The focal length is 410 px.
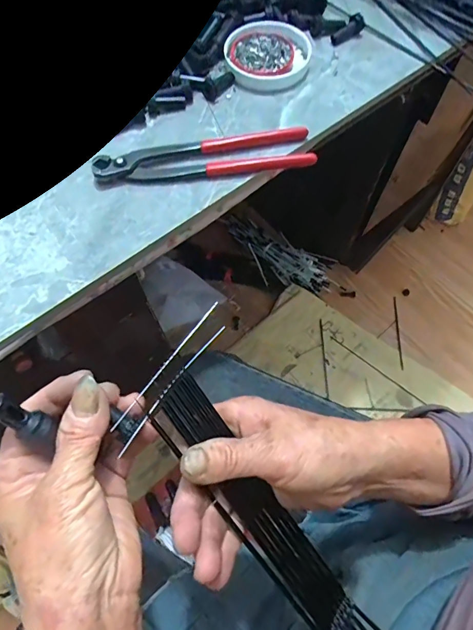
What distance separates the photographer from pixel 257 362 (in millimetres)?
1107

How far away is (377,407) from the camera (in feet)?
3.506

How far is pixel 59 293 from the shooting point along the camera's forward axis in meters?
0.329

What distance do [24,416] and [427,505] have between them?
0.258 meters

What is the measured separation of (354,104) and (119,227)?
270mm

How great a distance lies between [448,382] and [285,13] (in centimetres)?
96.6

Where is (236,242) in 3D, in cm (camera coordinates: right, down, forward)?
(-0.1, -22.3, 125.2)

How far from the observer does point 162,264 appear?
40.75 inches

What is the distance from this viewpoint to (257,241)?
4.086ft

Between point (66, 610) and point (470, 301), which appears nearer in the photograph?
point (66, 610)

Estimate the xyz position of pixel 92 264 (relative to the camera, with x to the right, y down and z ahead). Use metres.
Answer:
(-0.120, -0.043, 0.340)

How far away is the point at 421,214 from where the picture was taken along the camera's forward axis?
1314 millimetres

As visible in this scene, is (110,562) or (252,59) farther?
(252,59)

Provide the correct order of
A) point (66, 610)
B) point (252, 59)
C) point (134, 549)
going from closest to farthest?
point (66, 610) < point (134, 549) < point (252, 59)

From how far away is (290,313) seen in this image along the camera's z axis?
113.7cm

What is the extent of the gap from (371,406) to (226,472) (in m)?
0.921

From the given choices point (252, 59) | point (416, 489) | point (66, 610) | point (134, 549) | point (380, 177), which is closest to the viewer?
point (66, 610)

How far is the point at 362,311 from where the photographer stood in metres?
1.194

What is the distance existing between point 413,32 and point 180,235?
381mm

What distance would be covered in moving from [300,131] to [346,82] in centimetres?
10.3

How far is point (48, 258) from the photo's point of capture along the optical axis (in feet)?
1.131

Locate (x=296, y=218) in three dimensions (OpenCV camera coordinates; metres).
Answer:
(0.174, -0.280, 1.180)

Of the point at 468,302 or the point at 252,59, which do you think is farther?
the point at 468,302
